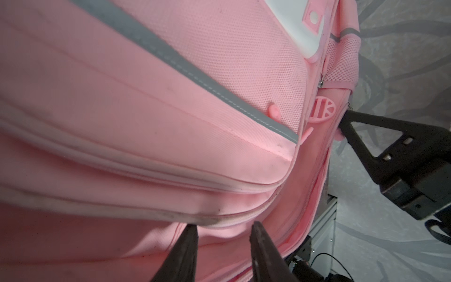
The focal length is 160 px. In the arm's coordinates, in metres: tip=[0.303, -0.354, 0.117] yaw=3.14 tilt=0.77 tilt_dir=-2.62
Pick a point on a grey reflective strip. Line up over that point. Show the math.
Grey reflective strip: at (114, 17)
Where the gripper would land: (213, 220)
Gap right in the picture ≈ -0.048 m
Gap up in the picture ≈ 0.095 m
Picture right, in the arm's axes = (cos(yaw), sin(yaw)) = (cos(3.14), sin(3.14)) = (-1.000, 0.002)
Picture up, in the arm's axes = (-sin(yaw), cos(yaw)) = (-0.002, -1.000)
Move = gap right × picture right + gap up × picture up = -0.048 × (-1.000, 0.002) + 0.095 × (-0.002, -1.000) = (0.048, -0.095) m
New position = tip + move = (0.303, -0.354) + (0.048, -0.095) = (0.351, -0.449) m
Distance to move = √(0.048² + (-0.095)²) = 0.106 m
Lined up already (within 0.02 m)? 0.106 ≥ 0.02, so no
